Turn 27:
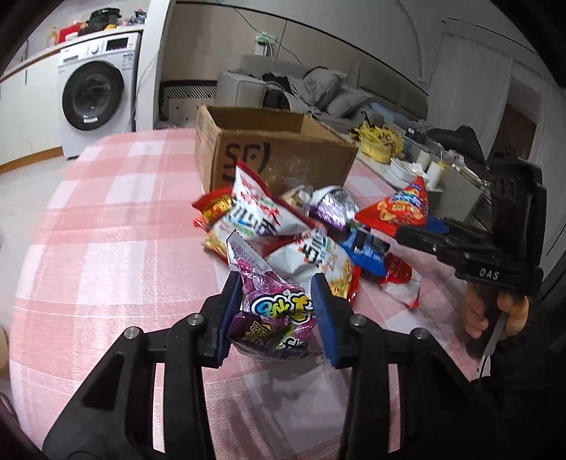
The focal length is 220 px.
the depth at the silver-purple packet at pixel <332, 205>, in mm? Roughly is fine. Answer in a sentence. Seen from the camera, the silver-purple packet at pixel <332, 205> lies at a depth of 336 mm.
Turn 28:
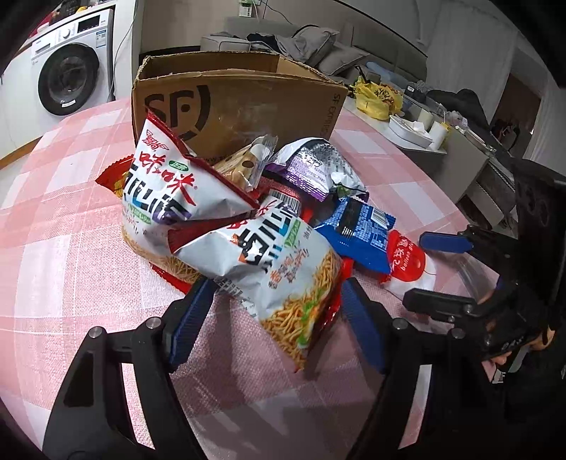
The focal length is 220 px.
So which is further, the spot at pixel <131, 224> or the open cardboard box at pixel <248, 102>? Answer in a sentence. Depth comparison of the spot at pixel <131, 224> and the open cardboard box at pixel <248, 102>: the farther is the open cardboard box at pixel <248, 102>.
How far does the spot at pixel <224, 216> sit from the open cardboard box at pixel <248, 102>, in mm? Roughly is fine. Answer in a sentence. From the open cardboard box at pixel <248, 102> to the spot at pixel <224, 216> it is 192 mm.
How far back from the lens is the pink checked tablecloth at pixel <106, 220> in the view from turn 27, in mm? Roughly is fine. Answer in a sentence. The z-distance from the camera to the pink checked tablecloth at pixel <106, 220> in the view from turn 27 is 276 mm.
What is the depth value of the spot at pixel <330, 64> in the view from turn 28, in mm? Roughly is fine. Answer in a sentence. The spot at pixel <330, 64> in the view from turn 28 has a depth from the camera of 1846 mm.
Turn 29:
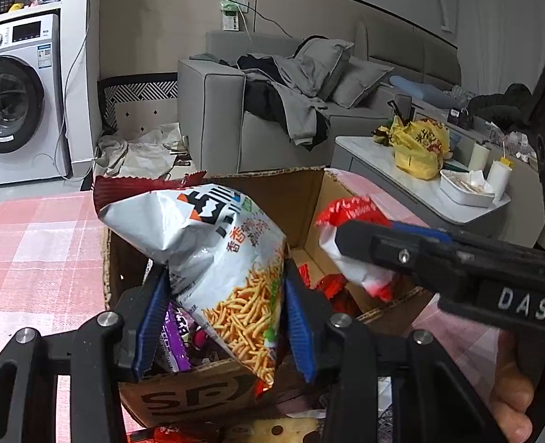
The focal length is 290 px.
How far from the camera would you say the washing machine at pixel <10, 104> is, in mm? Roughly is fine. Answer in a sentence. The washing machine at pixel <10, 104> appears at a camera distance of 1177 mm.
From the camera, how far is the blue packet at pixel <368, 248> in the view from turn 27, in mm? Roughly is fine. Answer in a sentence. The z-distance from the camera to the blue packet at pixel <368, 248> in the view from turn 27 is 286 mm.
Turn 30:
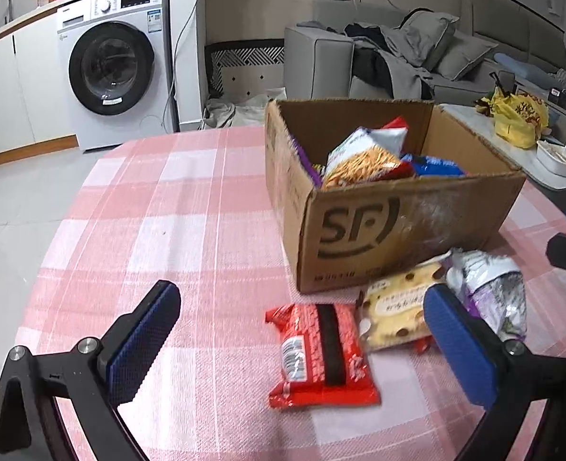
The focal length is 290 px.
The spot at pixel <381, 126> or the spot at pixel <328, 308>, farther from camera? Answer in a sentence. Between the spot at pixel <328, 308> and the spot at pixel <381, 126>, the one that lies farther from the camera is the spot at pixel <381, 126>.
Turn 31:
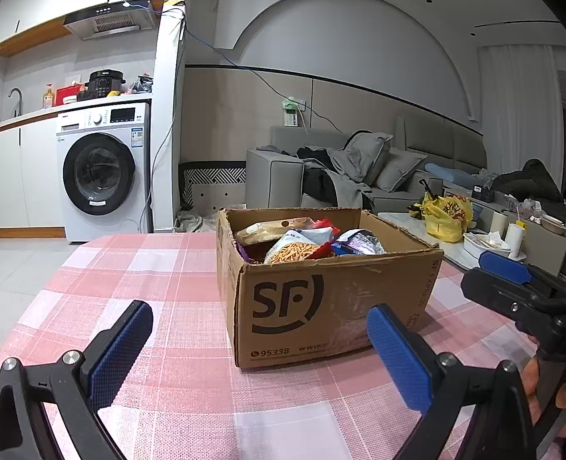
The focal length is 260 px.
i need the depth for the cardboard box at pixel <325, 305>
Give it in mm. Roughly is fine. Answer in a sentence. Seen from the camera, the cardboard box at pixel <325, 305> lies at a depth of 258 mm.
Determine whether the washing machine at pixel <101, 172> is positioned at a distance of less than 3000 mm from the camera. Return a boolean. true
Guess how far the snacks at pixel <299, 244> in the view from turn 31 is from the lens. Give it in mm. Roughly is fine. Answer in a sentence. The snacks at pixel <299, 244> in the view from turn 31 appears at a camera distance of 326 mm.
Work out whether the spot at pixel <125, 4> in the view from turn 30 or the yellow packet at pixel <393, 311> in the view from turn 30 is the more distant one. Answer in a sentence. Between the spot at pixel <125, 4> in the view from turn 30 and the yellow packet at pixel <393, 311> in the view from turn 30, the more distant from the lens is the spot at pixel <125, 4> in the view from turn 30.
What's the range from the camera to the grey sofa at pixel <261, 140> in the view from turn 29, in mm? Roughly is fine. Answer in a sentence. The image puts the grey sofa at pixel <261, 140> in the view from turn 29 at a depth of 1824 mm.
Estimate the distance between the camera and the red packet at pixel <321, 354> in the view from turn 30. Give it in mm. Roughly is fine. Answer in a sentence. From the lens, the red packet at pixel <321, 354> in the view from turn 30 is about 238 mm away.
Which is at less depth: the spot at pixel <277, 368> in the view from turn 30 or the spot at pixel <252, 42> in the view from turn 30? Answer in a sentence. Of the spot at pixel <277, 368> in the view from turn 30 and the spot at pixel <252, 42> in the view from turn 30, the one in front from the camera's view is the spot at pixel <277, 368> in the view from turn 30.
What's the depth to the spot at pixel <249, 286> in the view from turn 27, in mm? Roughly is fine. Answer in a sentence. Along the camera's viewing axis, the spot at pixel <249, 286> in the view from turn 27 is 123 mm out.
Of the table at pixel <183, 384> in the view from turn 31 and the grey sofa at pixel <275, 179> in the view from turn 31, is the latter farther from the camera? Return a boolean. true
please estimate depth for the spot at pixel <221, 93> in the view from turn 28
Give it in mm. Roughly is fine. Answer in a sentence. The distance between the lens and the spot at pixel <221, 93> in the view from turn 28 is 215 mm.
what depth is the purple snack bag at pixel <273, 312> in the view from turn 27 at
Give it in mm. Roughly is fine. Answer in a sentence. From where the picture was taken, the purple snack bag at pixel <273, 312> in the view from turn 27 is about 112 mm away.
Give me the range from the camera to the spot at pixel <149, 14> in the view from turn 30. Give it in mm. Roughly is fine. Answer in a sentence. The spot at pixel <149, 14> in the view from turn 30 lies at roughly 1363 mm from the camera.
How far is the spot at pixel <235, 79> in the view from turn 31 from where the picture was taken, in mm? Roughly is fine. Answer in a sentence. The camera sees the spot at pixel <235, 79> in the view from turn 31 at a depth of 2317 mm.
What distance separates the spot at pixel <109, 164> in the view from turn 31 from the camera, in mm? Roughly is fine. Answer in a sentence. The spot at pixel <109, 164> in the view from turn 31 has a depth from the camera of 1660 mm.
